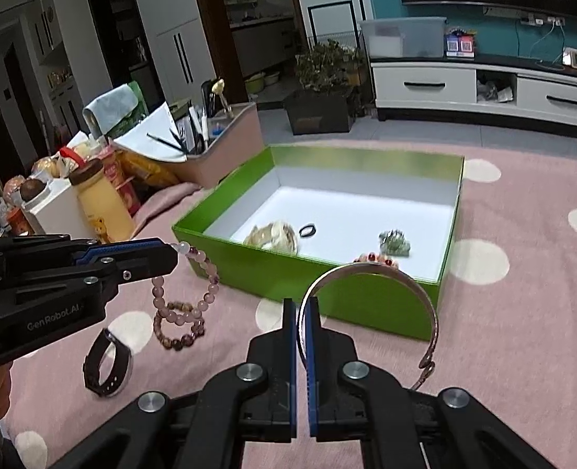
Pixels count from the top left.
From the camera's viewpoint, the closer of the spot at (x=237, y=249) and the spot at (x=516, y=365) is the spot at (x=516, y=365).
Relative to the spot at (x=224, y=227), the spot at (x=220, y=23) is further back by 193.3 cm.
A straight line from the spot at (x=358, y=354) to the spot at (x=237, y=249) would be 14.2 cm long.
Seen from the camera, the spot at (x=358, y=354) lies at a depth of 25.3 cm.
From the lens, the spot at (x=531, y=352) is about 19.9 cm away.
The range from the camera to the spot at (x=361, y=111) is 192.3 cm.
